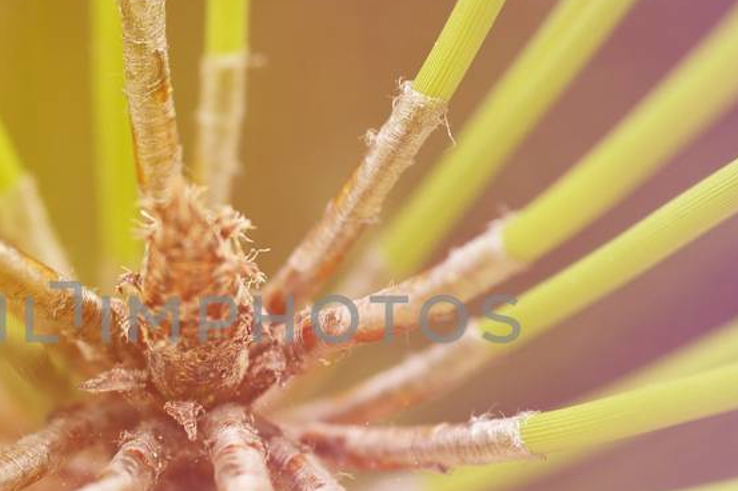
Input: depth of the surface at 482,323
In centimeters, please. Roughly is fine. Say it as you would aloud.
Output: Eight centimetres
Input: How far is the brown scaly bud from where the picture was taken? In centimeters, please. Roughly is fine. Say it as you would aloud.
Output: Eight centimetres
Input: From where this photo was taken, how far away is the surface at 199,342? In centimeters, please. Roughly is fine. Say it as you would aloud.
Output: Eight centimetres
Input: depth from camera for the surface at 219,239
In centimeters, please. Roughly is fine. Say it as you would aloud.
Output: Seven centimetres
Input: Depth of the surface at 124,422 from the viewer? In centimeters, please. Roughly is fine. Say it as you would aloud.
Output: Eight centimetres
